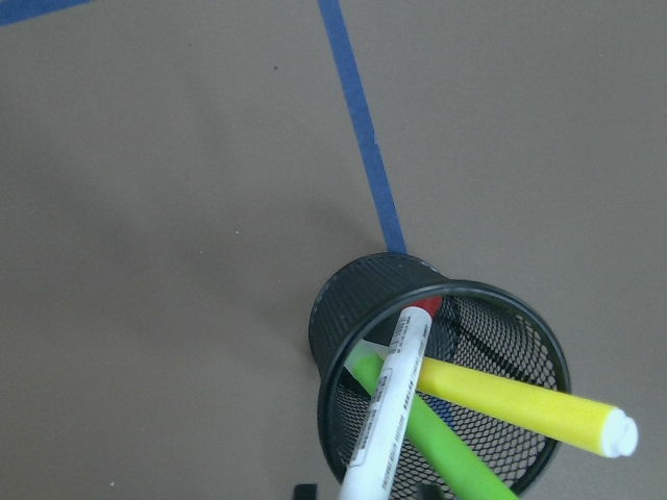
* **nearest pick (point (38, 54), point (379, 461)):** point (379, 461)
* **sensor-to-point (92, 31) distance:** 23 centimetres
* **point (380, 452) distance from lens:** 16 centimetres
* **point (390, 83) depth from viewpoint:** 24 centimetres
